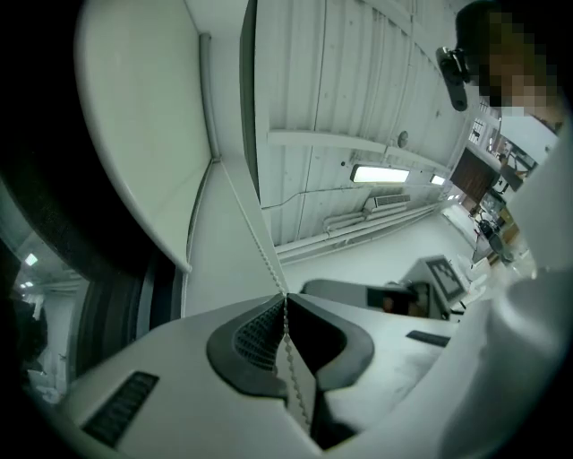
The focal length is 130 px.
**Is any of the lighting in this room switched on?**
Yes, it is on.

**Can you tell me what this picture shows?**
A fisheye, tilted view from a gripper whose dark fingertips are near a thin beaded chain, inside a large room with a ribbed white ceiling and a person at the right edge.

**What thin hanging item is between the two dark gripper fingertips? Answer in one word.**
Chain

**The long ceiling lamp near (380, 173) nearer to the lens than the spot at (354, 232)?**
yes

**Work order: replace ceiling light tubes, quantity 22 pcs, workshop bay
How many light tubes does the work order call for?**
22 pcs

